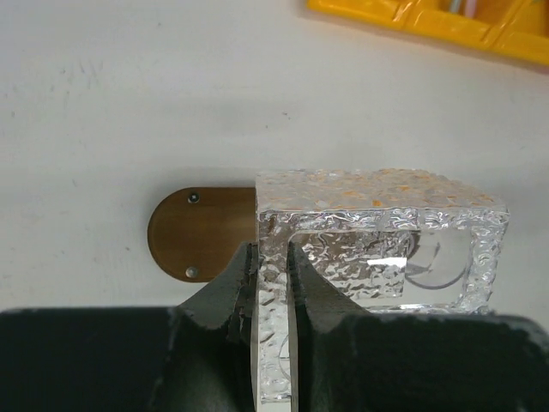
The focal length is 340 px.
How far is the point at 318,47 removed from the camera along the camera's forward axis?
0.412 meters

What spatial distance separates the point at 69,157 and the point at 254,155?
201mm

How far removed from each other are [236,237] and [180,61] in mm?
212

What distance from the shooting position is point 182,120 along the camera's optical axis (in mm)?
381

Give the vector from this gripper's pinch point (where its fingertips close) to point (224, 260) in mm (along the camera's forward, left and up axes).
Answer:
(208, 54, -36)

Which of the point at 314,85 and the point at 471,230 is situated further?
the point at 314,85

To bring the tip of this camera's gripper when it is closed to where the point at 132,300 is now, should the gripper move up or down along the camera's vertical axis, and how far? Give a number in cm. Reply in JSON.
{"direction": "down", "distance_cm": 8.1}

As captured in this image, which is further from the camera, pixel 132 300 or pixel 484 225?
pixel 132 300

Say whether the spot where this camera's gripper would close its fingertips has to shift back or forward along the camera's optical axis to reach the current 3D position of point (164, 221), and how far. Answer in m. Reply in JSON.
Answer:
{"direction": "forward", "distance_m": 0.198}

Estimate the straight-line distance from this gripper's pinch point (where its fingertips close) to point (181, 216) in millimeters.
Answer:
224

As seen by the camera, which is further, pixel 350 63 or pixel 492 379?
pixel 350 63

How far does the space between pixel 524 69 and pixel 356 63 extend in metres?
0.248

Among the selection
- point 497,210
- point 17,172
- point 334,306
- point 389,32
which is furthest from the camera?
point 389,32

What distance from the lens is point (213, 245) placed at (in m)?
0.356

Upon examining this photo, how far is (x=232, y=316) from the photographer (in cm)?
7.2

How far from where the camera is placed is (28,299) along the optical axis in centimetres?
34.7

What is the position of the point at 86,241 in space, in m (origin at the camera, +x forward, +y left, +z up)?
(0.359, 0.203, -0.035)

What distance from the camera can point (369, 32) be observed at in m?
0.425

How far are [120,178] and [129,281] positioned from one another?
11.4 cm

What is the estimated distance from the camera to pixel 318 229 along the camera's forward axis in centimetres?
13.6

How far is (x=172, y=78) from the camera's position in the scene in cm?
38.1

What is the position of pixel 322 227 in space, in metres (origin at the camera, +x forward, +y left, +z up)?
(0.136, -0.019, -0.007)

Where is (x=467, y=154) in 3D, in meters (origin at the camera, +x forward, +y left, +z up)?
(0.441, -0.255, 0.073)

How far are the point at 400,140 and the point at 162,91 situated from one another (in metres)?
0.294

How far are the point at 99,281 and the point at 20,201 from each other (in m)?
0.118

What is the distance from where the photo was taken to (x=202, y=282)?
0.372 m

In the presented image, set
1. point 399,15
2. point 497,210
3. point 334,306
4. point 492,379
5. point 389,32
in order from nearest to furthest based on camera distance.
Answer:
point 492,379 < point 334,306 < point 497,210 < point 399,15 < point 389,32
